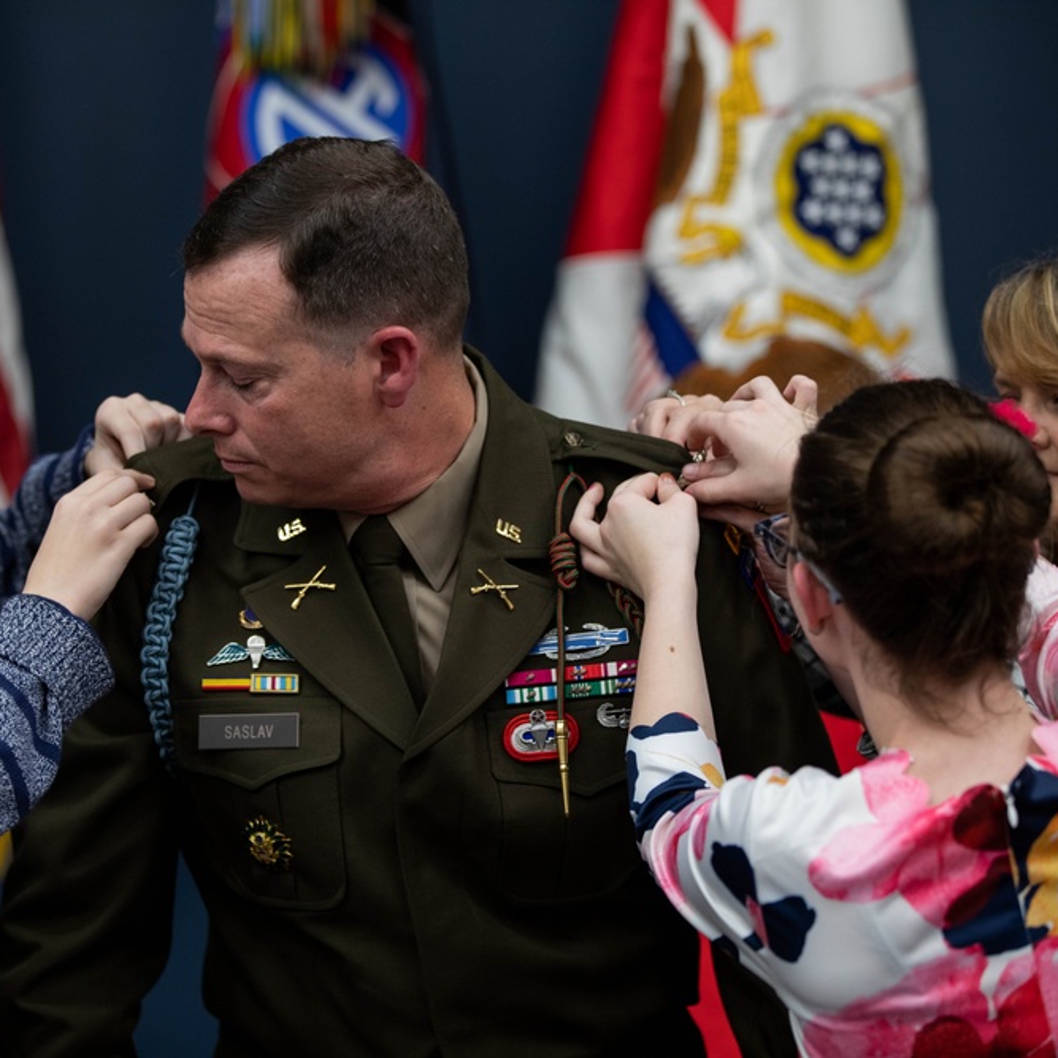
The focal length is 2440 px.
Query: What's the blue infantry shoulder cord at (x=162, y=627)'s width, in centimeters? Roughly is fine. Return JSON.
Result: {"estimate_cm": 2}
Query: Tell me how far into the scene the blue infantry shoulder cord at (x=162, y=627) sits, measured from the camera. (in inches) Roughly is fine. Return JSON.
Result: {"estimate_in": 69}
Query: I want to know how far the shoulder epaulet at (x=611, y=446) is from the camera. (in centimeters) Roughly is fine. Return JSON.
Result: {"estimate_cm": 181}
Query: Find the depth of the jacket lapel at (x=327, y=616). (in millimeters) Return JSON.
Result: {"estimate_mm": 1749}
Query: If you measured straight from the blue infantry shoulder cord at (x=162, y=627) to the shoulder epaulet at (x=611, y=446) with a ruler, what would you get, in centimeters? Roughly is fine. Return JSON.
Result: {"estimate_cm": 36}
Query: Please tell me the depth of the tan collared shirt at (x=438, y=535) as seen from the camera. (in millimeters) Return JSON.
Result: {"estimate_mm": 1784}
